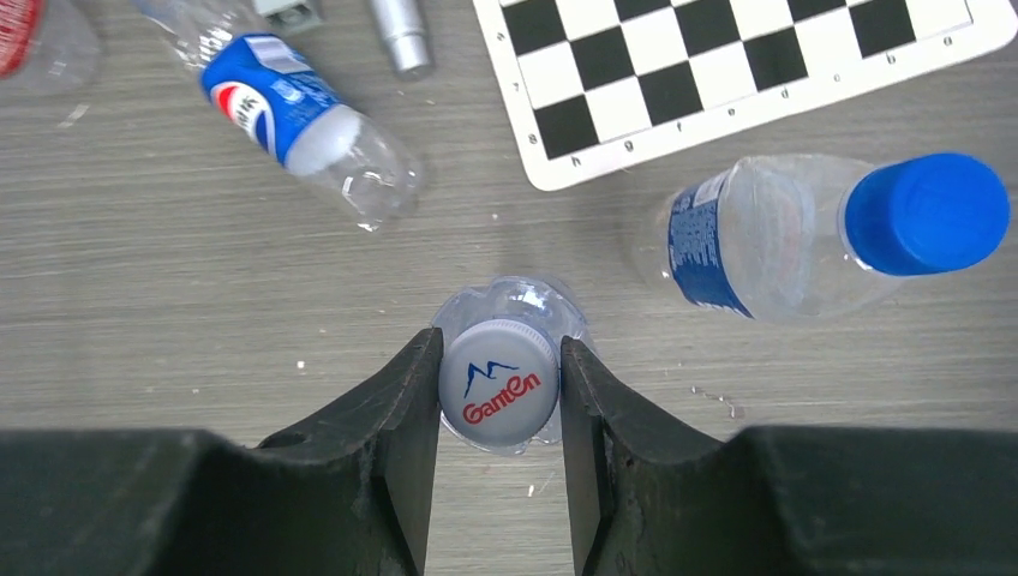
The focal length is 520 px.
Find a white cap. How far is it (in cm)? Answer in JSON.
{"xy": [499, 365], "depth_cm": 13.6}
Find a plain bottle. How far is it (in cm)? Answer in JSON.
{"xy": [51, 51], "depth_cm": 33.0}
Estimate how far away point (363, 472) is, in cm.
6.6
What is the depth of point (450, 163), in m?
0.360
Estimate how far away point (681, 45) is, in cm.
35.1
